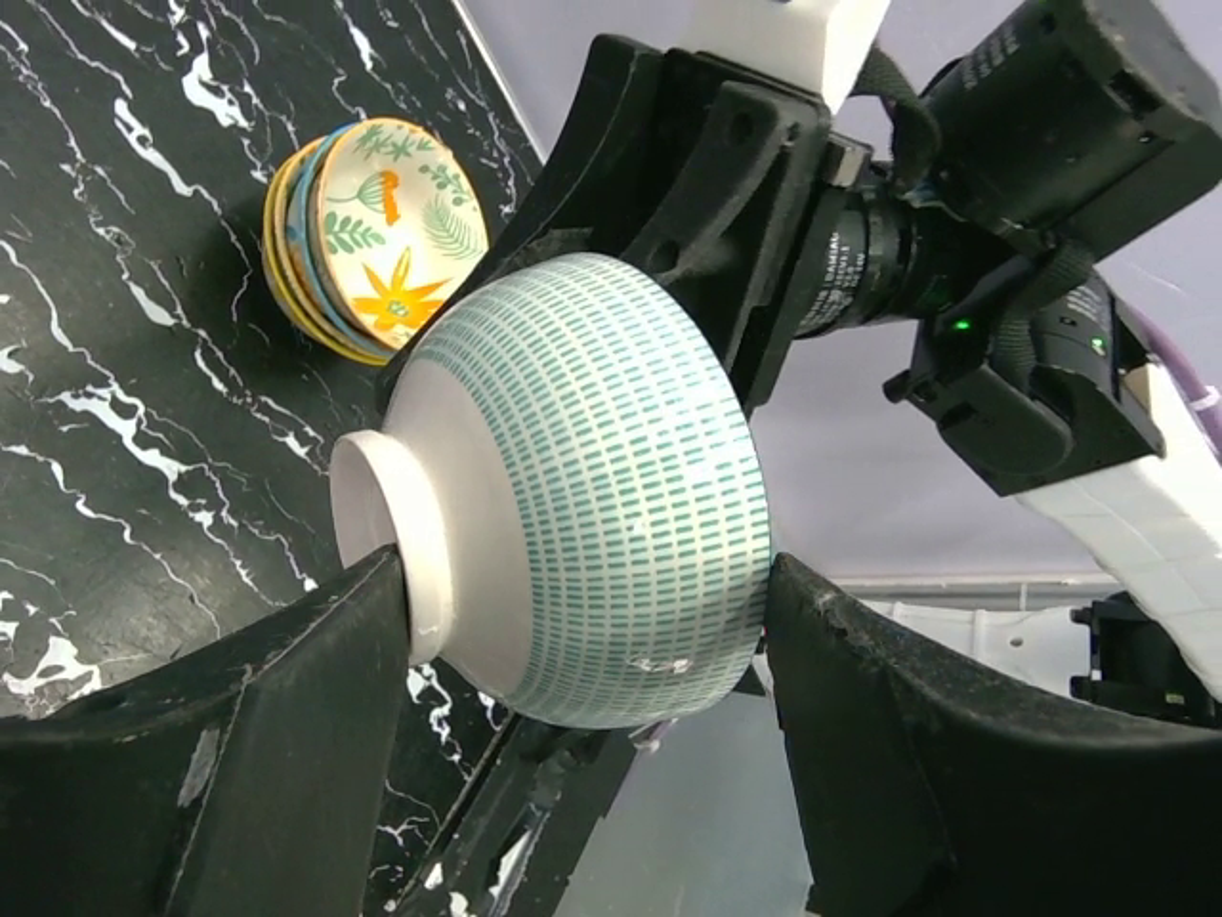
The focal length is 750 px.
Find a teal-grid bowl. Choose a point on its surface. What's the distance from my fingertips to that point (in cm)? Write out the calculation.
Where the fingertips would meet: at (587, 558), depth ≈ 14.9 cm
Teal-grid bowl: at (562, 478), depth ≈ 13.1 cm
Ahead = object depth - fingertip depth = 13.1 - 14.9 = -1.8 cm
Right of the fingertips ≈ -0.4 cm
Down from the fingertips ≈ -1.6 cm
Distance = sqrt(ahead^2 + right^2 + down^2) = sqrt((-1.8)^2 + (-0.4)^2 + (-1.6)^2) = 2.4 cm
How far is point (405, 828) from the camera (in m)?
0.451
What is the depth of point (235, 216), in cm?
41.3
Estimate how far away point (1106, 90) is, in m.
0.185
